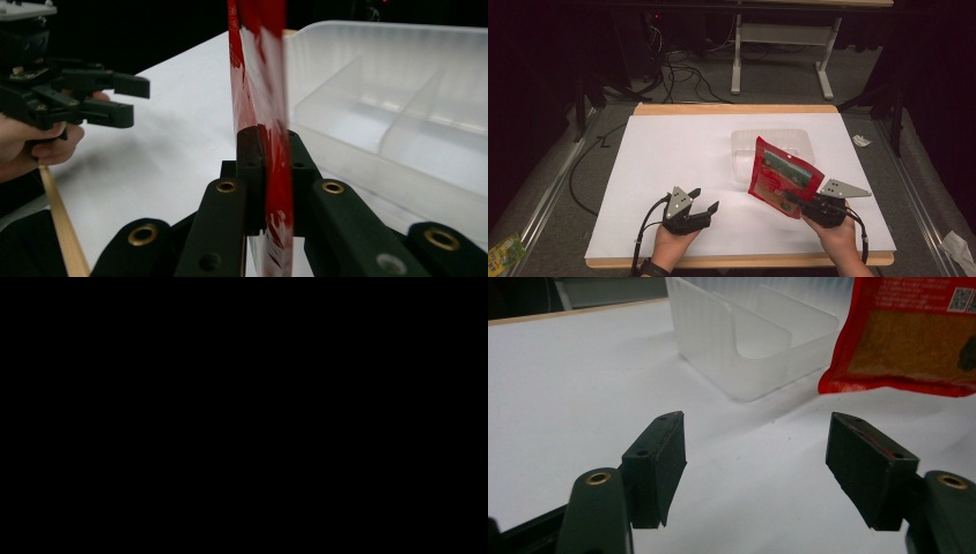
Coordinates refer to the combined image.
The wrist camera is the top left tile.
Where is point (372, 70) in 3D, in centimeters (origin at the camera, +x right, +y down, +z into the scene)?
(14.7, -7.8, 28.5)

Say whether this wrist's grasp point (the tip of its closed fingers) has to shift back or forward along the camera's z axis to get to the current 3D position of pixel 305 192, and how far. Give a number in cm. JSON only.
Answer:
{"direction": "back", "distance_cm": 3.3}

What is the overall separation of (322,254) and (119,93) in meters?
0.281

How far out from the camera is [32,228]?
350 mm

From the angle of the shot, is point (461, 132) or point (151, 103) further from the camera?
point (151, 103)

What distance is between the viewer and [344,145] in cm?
19.5

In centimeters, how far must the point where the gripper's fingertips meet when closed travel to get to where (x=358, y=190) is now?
14.3

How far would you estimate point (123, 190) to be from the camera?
0.907ft

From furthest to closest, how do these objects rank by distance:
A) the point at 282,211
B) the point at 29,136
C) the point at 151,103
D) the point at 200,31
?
the point at 200,31, the point at 151,103, the point at 29,136, the point at 282,211

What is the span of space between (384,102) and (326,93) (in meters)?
0.092

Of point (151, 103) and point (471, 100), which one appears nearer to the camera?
point (471, 100)

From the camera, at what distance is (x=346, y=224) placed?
5.8 cm

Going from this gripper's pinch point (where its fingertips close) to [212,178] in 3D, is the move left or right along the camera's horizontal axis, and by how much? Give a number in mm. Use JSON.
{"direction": "left", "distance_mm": 42}

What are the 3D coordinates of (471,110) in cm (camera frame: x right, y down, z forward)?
(21.8, -2.7, 23.7)

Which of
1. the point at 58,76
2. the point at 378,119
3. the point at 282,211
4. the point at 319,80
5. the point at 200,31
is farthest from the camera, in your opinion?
the point at 200,31

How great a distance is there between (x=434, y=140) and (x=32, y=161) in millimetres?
417

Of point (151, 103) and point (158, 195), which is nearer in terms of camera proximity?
point (158, 195)

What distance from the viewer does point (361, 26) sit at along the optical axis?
273 mm

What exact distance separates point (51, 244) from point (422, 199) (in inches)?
16.42

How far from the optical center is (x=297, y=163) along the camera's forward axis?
0.269 ft

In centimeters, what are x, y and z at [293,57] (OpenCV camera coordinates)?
(5.8, -9.5, 29.4)

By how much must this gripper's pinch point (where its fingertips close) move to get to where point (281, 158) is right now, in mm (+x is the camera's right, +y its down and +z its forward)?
(1, -1, -47)

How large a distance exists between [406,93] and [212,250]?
0.294 meters

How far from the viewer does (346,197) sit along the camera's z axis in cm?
6.8

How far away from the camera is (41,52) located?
251mm

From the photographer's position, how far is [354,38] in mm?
284
